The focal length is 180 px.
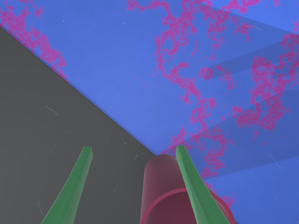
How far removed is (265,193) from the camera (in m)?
0.263

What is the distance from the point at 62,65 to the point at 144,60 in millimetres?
104

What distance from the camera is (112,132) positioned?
22.9 centimetres

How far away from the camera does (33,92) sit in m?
0.213

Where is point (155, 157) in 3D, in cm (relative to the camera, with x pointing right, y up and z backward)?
(0.7, -6.0, -23.2)

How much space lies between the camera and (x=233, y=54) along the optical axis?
0.237 meters

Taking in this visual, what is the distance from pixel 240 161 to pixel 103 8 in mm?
268

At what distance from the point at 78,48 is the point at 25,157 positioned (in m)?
0.160

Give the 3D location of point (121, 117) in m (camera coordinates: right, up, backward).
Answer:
(-0.038, -0.007, -0.231)

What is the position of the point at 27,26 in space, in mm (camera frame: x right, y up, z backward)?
(-152, 106, -207)

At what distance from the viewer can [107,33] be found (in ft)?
0.715

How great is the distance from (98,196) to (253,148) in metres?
0.221

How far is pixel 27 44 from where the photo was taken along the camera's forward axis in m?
0.209

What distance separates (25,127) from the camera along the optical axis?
8.53 inches

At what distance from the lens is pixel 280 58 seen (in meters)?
0.244

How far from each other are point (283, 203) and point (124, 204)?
223 millimetres

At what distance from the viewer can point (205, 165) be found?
0.250 m
